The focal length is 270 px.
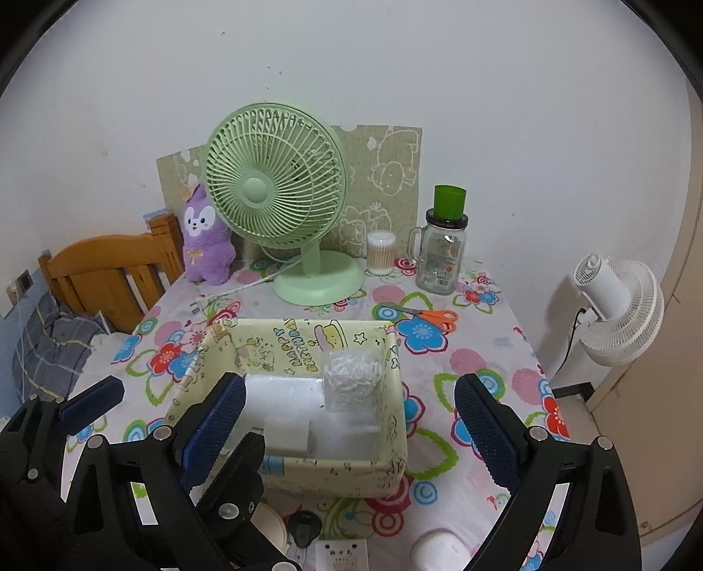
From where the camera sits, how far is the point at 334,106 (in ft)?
1.34

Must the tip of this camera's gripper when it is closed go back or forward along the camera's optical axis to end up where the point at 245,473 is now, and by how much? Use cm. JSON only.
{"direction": "back", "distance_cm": 4.4}

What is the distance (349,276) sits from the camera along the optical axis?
0.49 metres

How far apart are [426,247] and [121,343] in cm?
68.9

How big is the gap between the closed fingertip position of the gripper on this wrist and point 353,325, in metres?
0.14

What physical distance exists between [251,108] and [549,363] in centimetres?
91.4

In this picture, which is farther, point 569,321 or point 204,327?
point 569,321

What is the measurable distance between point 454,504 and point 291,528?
6.19 inches

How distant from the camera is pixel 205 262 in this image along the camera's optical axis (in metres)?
0.49

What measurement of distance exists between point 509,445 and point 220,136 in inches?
15.84

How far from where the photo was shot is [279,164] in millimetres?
282

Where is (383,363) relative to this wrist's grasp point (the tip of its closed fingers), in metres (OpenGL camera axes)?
(0.031, -0.022, -0.119)

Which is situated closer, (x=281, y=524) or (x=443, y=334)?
(x=281, y=524)

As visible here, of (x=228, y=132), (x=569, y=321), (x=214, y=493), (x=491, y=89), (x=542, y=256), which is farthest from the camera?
(x=569, y=321)

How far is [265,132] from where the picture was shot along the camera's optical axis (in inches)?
10.48

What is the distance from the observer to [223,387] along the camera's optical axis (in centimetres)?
9.5

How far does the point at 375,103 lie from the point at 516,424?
1.726 ft

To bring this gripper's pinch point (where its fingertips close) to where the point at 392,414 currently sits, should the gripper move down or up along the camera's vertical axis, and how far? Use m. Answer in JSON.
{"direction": "down", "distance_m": 0.050}

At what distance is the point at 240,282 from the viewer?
525 millimetres

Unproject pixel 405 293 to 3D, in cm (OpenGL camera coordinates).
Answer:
(9.9, 1.4, -47.4)

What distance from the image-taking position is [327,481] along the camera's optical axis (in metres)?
0.16

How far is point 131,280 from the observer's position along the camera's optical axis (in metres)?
0.66

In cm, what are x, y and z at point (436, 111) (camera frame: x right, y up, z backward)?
(16.4, 35.8, -40.1)

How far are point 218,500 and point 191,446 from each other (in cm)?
2.5

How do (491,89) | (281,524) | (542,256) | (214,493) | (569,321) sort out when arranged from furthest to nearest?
(569,321), (542,256), (491,89), (281,524), (214,493)

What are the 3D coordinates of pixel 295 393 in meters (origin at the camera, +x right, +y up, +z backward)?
(-0.064, -0.110, -0.306)

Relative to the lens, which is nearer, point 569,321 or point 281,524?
point 281,524
